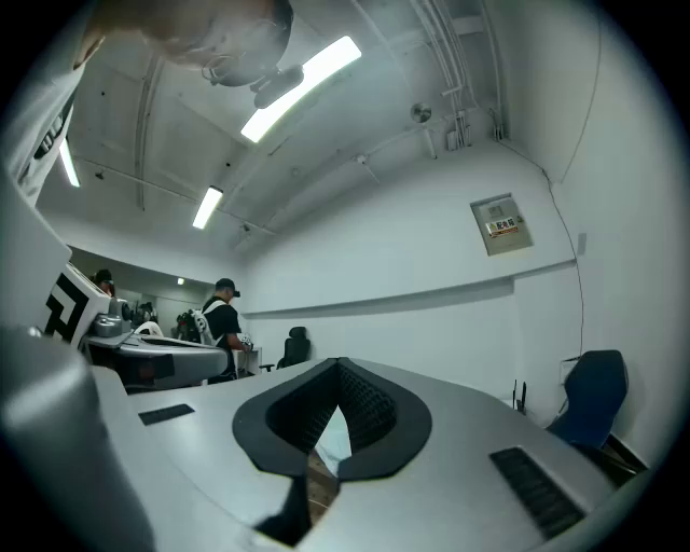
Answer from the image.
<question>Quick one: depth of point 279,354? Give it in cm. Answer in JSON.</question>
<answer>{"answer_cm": 262.6}</answer>
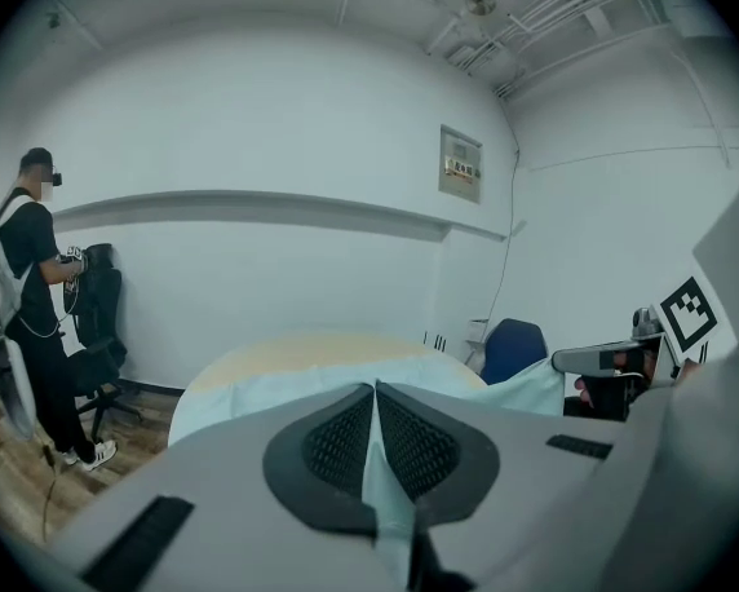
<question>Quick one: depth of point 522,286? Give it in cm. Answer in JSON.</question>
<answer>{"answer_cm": 144.2}</answer>
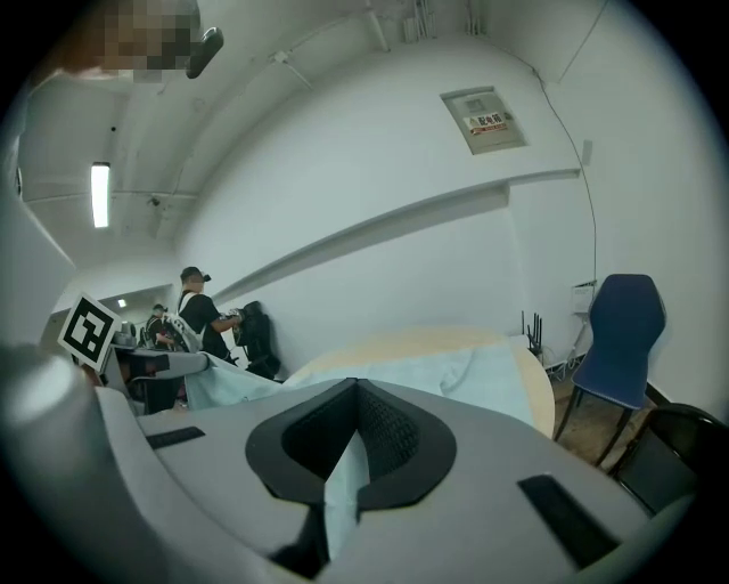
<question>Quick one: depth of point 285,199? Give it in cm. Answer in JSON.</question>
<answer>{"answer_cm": 128.3}</answer>
